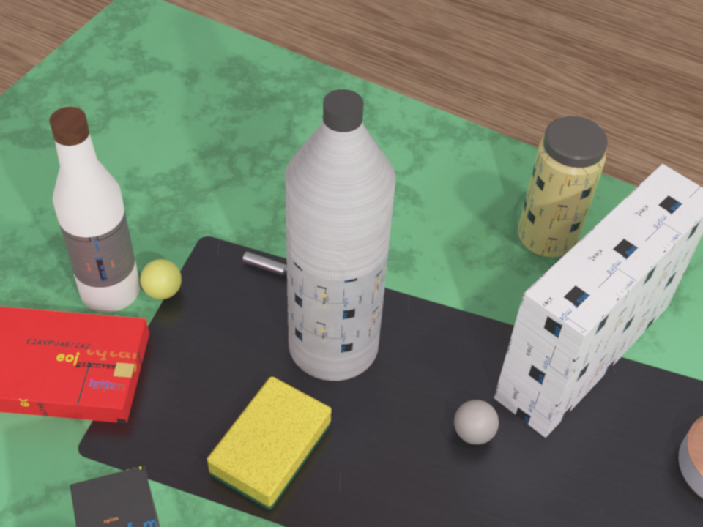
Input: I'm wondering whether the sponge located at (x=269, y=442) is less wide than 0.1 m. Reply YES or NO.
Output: YES
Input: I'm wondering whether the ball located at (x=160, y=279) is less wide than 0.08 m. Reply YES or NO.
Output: YES
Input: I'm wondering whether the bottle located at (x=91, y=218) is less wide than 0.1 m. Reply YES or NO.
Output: YES
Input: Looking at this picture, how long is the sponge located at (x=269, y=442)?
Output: 0.104 m
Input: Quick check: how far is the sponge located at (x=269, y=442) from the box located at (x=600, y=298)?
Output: 0.308 m
